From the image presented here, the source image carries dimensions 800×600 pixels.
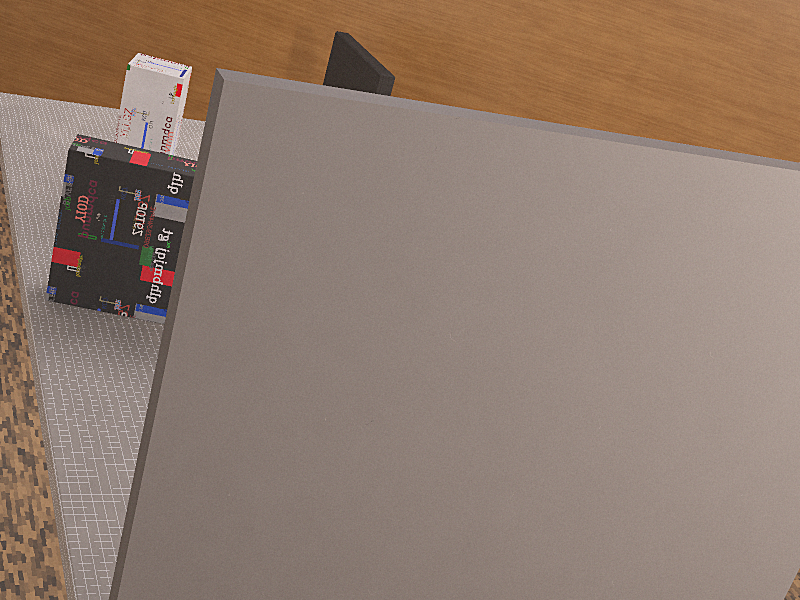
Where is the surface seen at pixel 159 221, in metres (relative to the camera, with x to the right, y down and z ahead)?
(-0.272, -0.089, 1.298)

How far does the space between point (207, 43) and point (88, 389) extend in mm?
2977

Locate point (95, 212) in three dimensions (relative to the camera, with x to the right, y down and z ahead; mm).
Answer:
(-341, -98, 1288)

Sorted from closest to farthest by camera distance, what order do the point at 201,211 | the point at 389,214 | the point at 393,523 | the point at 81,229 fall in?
1. the point at 201,211
2. the point at 389,214
3. the point at 393,523
4. the point at 81,229

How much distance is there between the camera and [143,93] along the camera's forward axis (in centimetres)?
150.6

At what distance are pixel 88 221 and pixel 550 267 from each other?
0.724 meters

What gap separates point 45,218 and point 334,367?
94.9 cm

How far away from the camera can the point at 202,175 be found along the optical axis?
61.9 centimetres

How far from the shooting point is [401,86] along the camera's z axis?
12.724 ft

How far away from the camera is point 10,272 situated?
3355 millimetres

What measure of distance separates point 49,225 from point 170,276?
28.4 centimetres

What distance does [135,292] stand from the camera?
4.377 feet

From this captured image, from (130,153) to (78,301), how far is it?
0.185 metres

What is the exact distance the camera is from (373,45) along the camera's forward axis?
3.851 meters

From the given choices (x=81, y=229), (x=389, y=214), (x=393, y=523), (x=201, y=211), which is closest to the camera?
(x=201, y=211)

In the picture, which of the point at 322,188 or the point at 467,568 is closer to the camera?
the point at 322,188

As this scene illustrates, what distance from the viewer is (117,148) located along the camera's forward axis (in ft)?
4.249

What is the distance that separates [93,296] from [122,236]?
0.277ft

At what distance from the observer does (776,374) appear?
846mm

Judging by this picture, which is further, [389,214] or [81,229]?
[81,229]

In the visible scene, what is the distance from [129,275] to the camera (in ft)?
4.345

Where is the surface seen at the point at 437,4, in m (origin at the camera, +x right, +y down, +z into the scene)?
(0.123, -0.965, 3.754)
